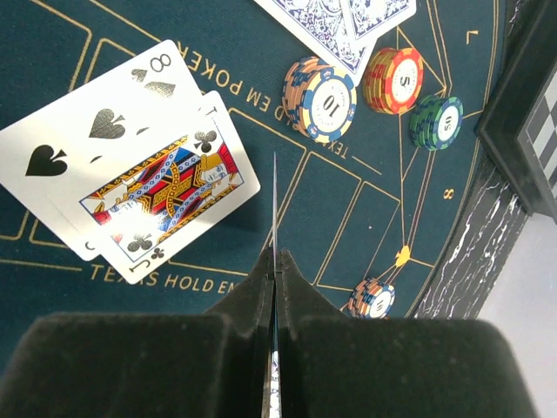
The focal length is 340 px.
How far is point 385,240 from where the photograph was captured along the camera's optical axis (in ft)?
1.000

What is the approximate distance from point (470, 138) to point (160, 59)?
0.303 metres

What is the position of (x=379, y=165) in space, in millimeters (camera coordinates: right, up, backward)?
(77, 36, -262)

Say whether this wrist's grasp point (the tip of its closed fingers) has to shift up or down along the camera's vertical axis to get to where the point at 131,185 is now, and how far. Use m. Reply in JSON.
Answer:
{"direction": "up", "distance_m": 0.032}

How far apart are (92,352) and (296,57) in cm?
18.5

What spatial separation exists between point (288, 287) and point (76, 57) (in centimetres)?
11.8

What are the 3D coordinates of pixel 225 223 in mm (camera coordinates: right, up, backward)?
(-31, -6, -197)

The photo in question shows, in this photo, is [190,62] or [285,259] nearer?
[285,259]

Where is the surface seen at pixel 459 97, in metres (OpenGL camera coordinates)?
(0.158, 0.101, -0.296)

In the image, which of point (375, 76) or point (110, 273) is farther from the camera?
point (375, 76)

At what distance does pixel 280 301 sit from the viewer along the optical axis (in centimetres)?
8.9

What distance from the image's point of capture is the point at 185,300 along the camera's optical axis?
0.199 metres

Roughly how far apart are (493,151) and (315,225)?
0.810ft

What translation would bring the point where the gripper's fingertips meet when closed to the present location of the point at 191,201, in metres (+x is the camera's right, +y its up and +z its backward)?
(-0.044, 0.025, -0.030)

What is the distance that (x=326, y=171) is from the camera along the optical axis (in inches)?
9.09

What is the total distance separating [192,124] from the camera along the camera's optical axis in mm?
165

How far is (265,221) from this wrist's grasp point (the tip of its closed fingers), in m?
0.068

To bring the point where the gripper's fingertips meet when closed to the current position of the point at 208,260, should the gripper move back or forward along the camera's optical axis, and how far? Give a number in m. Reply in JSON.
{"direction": "forward", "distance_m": 0.050}

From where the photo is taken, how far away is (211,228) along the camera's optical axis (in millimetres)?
193

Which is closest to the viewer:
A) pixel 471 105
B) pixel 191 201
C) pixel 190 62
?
pixel 190 62

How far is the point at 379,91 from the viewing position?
0.216 meters

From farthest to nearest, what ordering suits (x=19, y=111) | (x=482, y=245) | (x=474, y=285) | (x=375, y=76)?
(x=474, y=285) → (x=482, y=245) → (x=375, y=76) → (x=19, y=111)

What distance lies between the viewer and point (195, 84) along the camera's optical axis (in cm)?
15.9

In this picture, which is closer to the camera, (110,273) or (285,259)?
(285,259)

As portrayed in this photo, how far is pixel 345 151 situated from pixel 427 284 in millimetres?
232

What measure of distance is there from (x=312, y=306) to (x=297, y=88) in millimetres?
129

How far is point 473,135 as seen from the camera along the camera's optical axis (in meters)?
0.334
